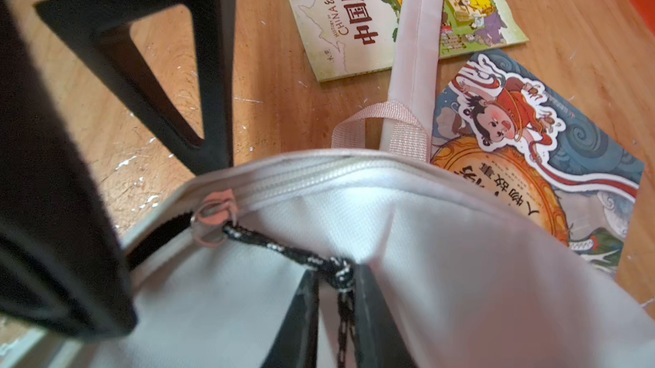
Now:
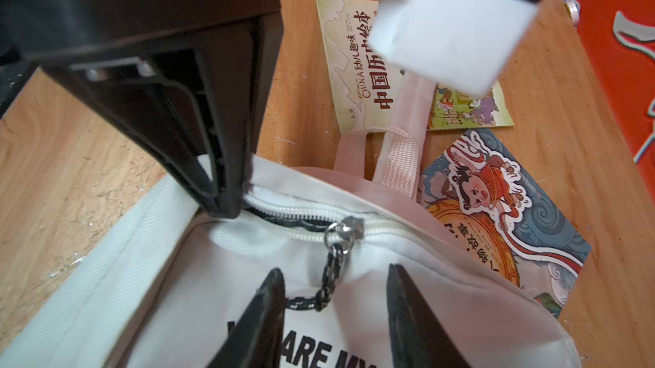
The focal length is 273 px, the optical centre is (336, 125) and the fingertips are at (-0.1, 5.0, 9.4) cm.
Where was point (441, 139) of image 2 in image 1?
[443, 70]
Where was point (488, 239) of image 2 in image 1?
[520, 177]
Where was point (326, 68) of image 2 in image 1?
[289, 8]
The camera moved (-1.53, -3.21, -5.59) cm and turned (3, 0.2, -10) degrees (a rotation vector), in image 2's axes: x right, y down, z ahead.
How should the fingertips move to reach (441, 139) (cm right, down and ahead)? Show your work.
Match in image 1: (443, 70)
Lens distortion: small, but non-square pixels can throw off triangulation
Depth ≈ 31.1 cm
Right of the camera = (x − centre x) × depth ÷ focal length = (441 − 336) × 31.1 ÷ 273 = 12.0 cm
Down from the camera = (y − centre y) × depth ÷ focal length = (139 − 125) × 31.1 ÷ 273 = 1.6 cm
From the fingertips = (right, down, depth) − fingertips = (12.0, 1.6, 31.1) − (-0.1, 5.0, 9.4) = (12.1, -3.4, 21.7) cm
Would closing now pinch that exact spot? no
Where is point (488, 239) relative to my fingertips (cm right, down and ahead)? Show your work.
Match in image 1: (520, 177)
Lens distortion: small
With the camera's turn undone = (520, 177) rotated by (-3, -0.2, 10) degrees = (508, 223)
Disparity in x = 508 − 488 = 20 px
Pixels from centre = 508 − 336 = 172 px
Depth = (focal length × move right − pixels from centre × move ahead) ÷ disparity = (273 × (-1.53) − 172 × (-5.59)) ÷ 20 = (-417.69 − (-961.48)) ÷ 20 = 543.79 ÷ 20 = 27.2 cm
Right of the camera ≈ 15.3 cm
Down from the camera ≈ 10.7 cm
From the fingertips = (right, down, depth) − fingertips = (15.3, 10.7, 27.2) − (-0.1, 5.0, 9.4) = (15.4, 5.7, 17.8) cm
Would closing now pinch that exact spot? no
